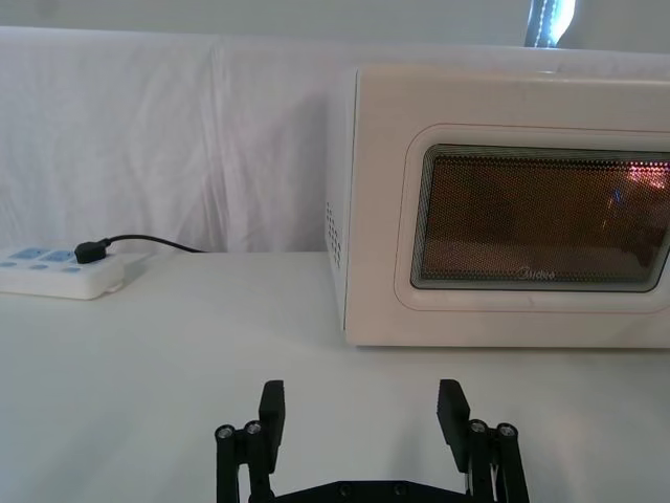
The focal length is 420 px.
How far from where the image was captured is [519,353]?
1.321ft

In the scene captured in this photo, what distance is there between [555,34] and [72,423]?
3.309 ft

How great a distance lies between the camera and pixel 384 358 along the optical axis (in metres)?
0.390

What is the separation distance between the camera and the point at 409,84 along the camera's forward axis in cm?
29.8

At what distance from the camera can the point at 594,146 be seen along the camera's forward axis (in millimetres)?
325

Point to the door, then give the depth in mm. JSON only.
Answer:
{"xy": [539, 220], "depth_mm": 354}

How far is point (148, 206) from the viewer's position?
2.140 feet

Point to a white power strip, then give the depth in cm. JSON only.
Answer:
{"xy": [59, 272], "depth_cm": 46.9}

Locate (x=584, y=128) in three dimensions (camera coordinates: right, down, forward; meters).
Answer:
(0.190, -0.095, 0.318)

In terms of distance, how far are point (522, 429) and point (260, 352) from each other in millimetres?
232

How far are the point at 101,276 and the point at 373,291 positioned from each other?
12.86 inches

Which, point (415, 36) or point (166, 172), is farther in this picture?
point (415, 36)

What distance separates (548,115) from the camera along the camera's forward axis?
313 millimetres

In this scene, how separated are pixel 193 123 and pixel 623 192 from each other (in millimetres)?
546

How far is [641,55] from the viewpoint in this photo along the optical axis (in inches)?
26.03

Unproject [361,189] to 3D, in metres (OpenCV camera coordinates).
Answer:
(0.018, -0.049, 0.325)

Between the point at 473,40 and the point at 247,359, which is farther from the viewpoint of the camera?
the point at 473,40

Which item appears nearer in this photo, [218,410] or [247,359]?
[218,410]

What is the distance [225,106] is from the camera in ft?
1.999
